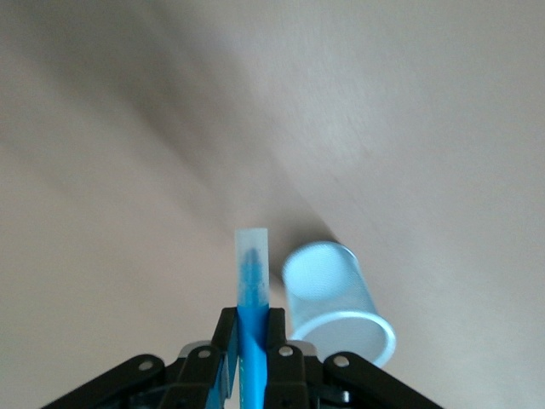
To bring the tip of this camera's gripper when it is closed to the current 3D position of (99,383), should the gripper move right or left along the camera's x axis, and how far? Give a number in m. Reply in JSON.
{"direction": "left", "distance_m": 0.043}

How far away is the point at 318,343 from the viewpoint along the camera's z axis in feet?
1.004

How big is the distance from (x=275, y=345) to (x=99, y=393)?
5.9cm

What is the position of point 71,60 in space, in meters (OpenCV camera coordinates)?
(-0.146, -0.104, 0.234)

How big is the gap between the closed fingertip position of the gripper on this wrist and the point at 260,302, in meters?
0.025

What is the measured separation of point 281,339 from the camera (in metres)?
0.128

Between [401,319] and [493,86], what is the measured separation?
275 mm

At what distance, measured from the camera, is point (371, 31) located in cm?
24.0

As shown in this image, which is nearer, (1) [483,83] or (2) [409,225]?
(1) [483,83]

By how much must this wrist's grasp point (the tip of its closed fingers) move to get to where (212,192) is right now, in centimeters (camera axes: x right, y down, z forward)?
(-4.5, -7.1, 13.2)

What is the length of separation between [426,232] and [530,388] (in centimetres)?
39.2

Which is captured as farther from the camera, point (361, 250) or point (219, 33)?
point (361, 250)

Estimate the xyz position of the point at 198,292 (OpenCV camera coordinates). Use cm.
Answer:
(-8.2, 9.4, 35.5)

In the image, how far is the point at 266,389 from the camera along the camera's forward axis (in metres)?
0.090

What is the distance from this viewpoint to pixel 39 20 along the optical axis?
0.220 m

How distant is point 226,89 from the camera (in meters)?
0.252

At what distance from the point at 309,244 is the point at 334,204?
49 mm

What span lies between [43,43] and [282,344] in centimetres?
25.4

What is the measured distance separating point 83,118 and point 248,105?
0.129 m

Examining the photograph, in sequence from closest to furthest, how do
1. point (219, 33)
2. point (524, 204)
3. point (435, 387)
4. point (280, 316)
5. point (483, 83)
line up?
point (280, 316) < point (219, 33) < point (483, 83) < point (524, 204) < point (435, 387)

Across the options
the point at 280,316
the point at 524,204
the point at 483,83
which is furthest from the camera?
the point at 524,204

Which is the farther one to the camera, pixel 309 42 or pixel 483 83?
pixel 483 83

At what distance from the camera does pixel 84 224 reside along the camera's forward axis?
0.990 feet

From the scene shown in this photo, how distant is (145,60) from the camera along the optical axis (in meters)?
0.237

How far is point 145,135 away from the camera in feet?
0.870

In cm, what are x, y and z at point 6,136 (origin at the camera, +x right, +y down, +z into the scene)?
(-21.1, -5.4, 25.7)

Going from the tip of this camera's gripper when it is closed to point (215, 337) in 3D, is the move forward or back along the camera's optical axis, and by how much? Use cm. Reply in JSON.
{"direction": "back", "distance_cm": 3.3}
